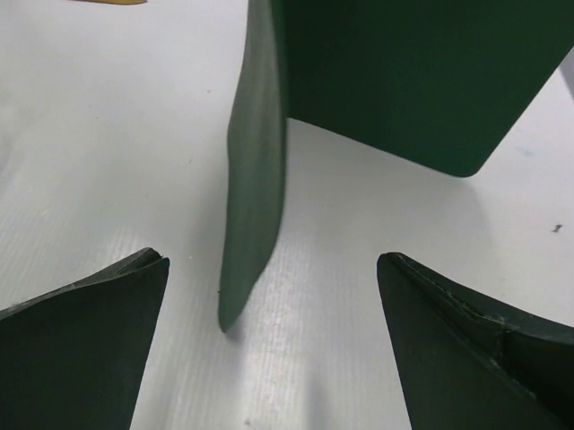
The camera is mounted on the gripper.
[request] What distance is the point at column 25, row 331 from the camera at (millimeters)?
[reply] 71
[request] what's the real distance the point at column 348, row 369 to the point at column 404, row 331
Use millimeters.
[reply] 157
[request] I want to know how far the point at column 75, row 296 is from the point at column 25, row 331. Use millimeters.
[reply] 23
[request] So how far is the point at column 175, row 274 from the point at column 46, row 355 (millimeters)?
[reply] 215
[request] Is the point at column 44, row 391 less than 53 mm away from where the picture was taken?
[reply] No.
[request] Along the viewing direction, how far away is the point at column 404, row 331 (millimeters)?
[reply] 120
